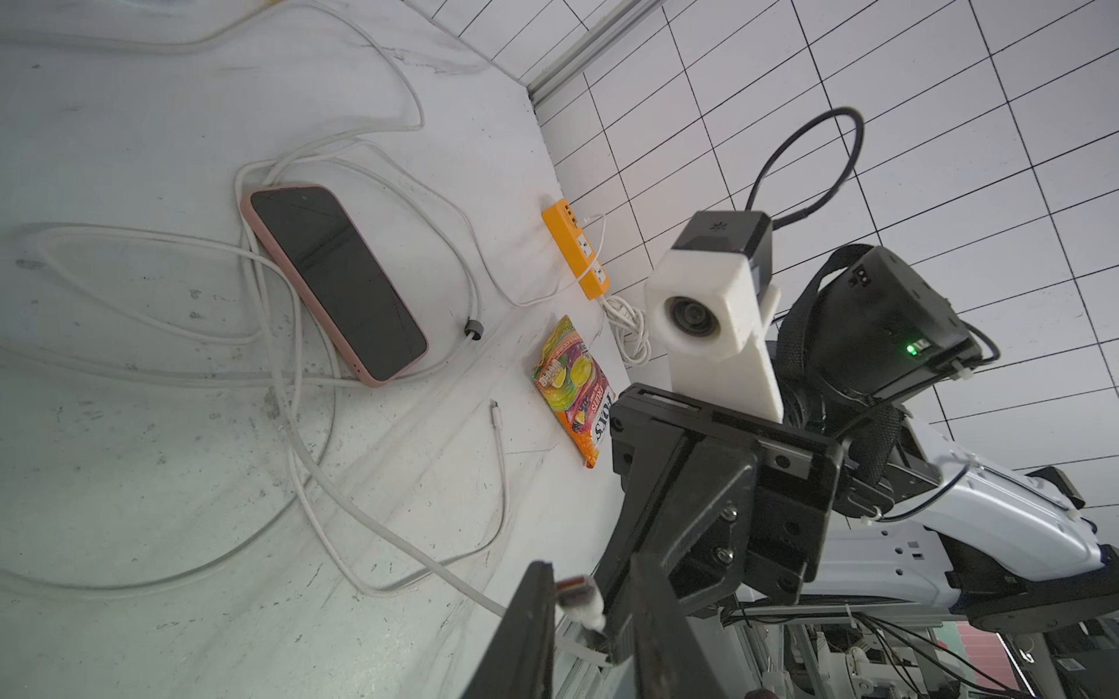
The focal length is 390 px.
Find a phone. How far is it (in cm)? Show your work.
Pixel: (305, 229)
Endpoints: (302, 299), (370, 250)
Span in pixels = sqrt((370 - 302)^2 + (299 - 250)^2) = 84 px
True span: about 6.5 cm
Distance = focal length * true span / span in pixels = 390 * 6.5 / 84 = 30.2 cm
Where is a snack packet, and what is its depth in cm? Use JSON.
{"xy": [573, 384], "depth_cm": 50.8}
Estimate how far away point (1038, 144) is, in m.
0.495
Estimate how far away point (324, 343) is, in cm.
28.6
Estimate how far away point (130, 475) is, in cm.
19.2
